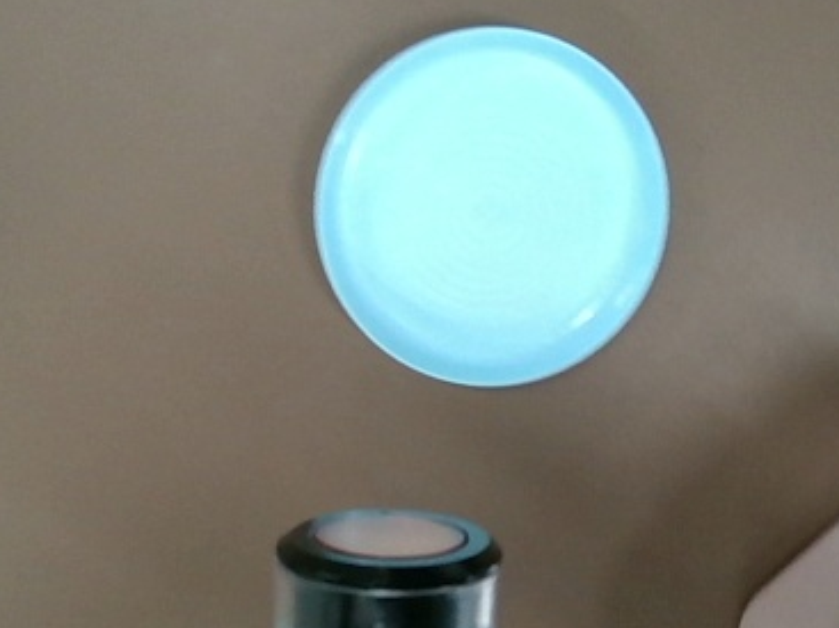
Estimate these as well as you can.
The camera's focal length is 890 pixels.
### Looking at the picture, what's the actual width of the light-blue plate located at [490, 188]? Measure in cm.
18.7 centimetres, roughly.

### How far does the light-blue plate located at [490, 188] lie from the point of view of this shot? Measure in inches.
About 18.8 inches from the camera.

